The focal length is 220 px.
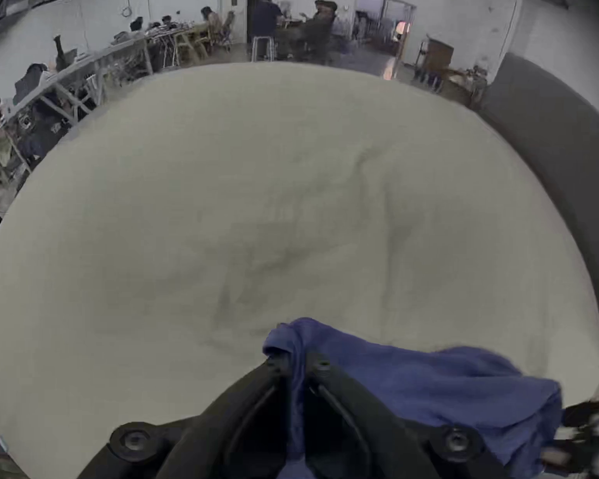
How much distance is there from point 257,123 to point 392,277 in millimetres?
395

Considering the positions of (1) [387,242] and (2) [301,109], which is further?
(2) [301,109]

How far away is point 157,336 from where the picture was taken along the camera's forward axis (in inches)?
7.14

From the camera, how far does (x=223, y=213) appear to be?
10.90 inches

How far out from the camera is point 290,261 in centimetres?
24.6

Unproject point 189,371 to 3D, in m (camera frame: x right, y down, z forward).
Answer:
(-0.105, 0.125, 0.168)

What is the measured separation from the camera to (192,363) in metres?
0.173

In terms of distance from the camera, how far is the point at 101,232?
0.243m

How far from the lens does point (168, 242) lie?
0.803 feet

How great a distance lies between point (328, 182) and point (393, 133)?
284mm

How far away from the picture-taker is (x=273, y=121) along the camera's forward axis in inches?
17.08

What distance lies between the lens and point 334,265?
24.9 centimetres

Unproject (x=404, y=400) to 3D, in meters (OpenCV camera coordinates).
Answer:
(0.082, 0.122, 0.127)

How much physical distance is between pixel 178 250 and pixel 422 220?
34.2cm

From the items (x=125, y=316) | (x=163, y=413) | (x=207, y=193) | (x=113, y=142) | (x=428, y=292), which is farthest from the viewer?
(x=113, y=142)

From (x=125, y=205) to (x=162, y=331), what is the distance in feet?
0.715

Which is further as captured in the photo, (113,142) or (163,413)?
(113,142)

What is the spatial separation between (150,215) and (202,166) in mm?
120

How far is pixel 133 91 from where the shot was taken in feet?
2.129

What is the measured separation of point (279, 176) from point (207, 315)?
221 millimetres

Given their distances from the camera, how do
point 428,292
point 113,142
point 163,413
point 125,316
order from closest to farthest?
point 163,413 < point 125,316 < point 428,292 < point 113,142

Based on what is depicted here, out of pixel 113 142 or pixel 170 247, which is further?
pixel 113 142

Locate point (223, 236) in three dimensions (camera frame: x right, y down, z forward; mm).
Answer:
(-92, -4, 256)
